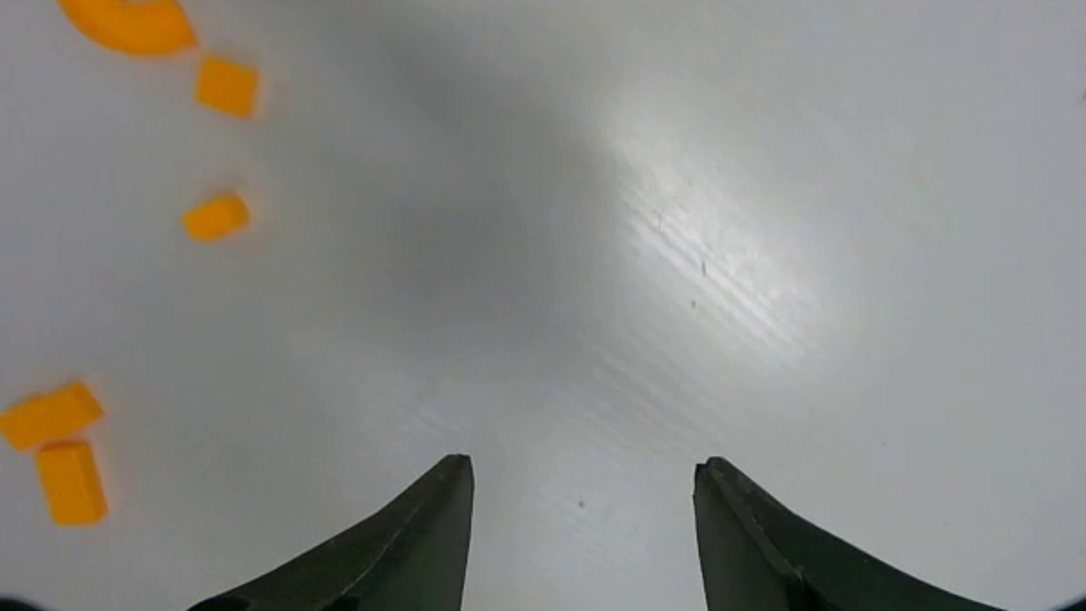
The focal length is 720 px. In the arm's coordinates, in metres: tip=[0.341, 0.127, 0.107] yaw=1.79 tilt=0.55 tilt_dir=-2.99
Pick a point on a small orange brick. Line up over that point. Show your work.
Small orange brick: at (228, 86)
Where the gripper would land: (572, 317)
Offset right in the image ≈ -0.112 m
Offset up in the image ≈ 0.082 m
Image right, in the arm's axes = (cos(yaw), sin(yaw)) = (cos(1.79), sin(1.79)) = (-0.217, 0.976)
Image up, in the arm's axes = (-sin(yaw), cos(yaw)) = (-0.976, -0.217)
Move = offset right × image right + offset up × image up = -0.112 × (-0.217, 0.976) + 0.082 × (-0.976, -0.217) = (-0.056, -0.127) m
Goal = tip + move = (0.341, 0.127) + (-0.056, -0.127) = (0.285, 0.000) m
Distance to move = √((-0.056)² + (-0.127)²) = 0.139 m
Already lined up (within 0.02 m)? 0.139 ≥ 0.02, so no
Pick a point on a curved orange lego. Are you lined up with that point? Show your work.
Curved orange lego: at (151, 26)
Where the gripper would land: (572, 317)
Offset right in the image ≈ -0.134 m
Offset up in the image ≈ 0.101 m
Image right, in the arm's axes = (cos(yaw), sin(yaw)) = (cos(1.79), sin(1.79)) = (-0.217, 0.976)
Image up, in the arm's axes = (-sin(yaw), cos(yaw)) = (-0.976, -0.217)
Move = offset right × image right + offset up × image up = -0.134 × (-0.217, 0.976) + 0.101 × (-0.976, -0.217) = (-0.069, -0.153) m
Goal = tip + move = (0.341, 0.127) + (-0.069, -0.153) = (0.272, -0.026) m
Distance to move = √((-0.069)² + (-0.153)²) = 0.168 m
Lined up (within 0.02 m)? 0.168 ≥ 0.02, so no
